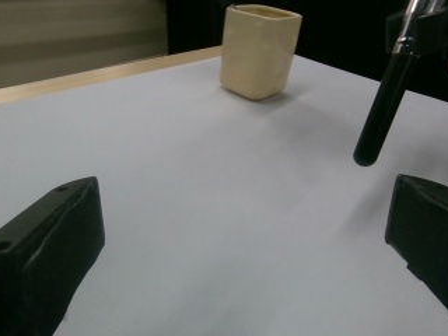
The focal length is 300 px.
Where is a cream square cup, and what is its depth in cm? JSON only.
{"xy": [262, 27], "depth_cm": 36.2}
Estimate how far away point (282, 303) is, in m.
0.19
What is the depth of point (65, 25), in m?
1.38
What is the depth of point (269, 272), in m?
0.20
